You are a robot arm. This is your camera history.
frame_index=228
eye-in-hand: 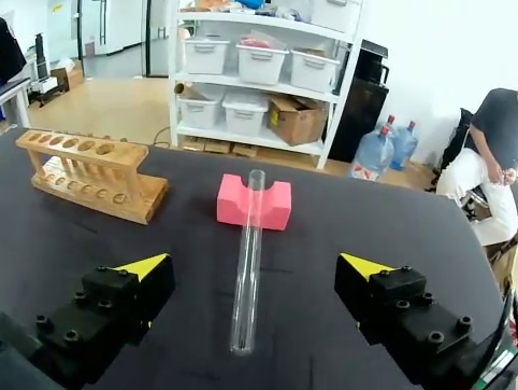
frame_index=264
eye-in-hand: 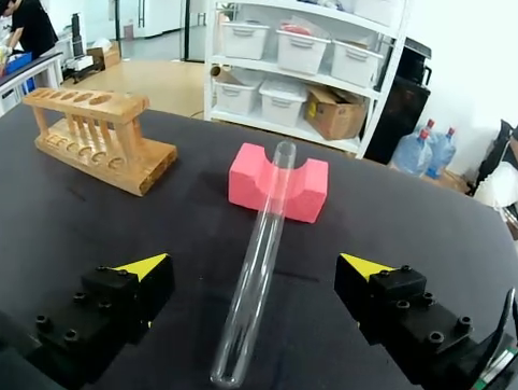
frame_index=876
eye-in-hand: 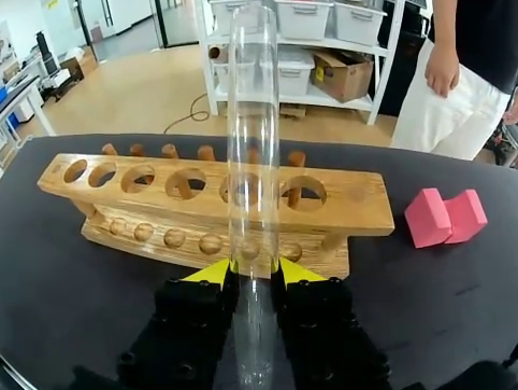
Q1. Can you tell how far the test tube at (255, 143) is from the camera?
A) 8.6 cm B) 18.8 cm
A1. A

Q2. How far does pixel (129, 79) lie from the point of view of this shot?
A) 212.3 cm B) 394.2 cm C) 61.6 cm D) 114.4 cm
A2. A

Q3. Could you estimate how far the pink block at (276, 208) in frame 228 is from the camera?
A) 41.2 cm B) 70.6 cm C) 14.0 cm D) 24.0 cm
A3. D

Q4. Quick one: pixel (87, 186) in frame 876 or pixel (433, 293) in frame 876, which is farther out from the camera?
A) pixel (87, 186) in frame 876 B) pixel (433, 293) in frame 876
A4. B

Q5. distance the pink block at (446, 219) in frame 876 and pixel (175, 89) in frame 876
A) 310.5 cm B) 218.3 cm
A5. B

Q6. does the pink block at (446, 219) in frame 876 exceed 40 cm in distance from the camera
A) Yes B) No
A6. B

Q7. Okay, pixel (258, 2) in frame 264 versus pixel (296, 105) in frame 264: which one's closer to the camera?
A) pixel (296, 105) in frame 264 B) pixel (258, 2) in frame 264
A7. B

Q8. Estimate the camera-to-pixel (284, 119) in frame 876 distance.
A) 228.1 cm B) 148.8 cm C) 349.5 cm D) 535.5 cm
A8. B

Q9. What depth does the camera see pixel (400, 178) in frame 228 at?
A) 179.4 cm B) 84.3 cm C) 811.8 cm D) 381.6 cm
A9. A

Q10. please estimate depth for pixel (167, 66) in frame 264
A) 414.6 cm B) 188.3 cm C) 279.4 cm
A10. C

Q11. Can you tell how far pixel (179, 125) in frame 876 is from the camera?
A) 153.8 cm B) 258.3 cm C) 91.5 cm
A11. A

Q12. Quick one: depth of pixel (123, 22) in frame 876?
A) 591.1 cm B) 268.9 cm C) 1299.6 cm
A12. B

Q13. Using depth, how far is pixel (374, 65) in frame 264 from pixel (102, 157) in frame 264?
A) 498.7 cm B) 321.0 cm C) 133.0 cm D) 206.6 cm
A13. C

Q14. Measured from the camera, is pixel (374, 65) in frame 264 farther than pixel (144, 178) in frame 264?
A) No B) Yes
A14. B

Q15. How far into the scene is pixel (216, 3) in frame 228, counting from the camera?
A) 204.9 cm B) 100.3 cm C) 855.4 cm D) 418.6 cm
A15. B

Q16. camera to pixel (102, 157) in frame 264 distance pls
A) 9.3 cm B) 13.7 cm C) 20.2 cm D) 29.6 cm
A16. C

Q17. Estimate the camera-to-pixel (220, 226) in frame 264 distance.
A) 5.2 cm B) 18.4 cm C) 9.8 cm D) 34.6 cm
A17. B

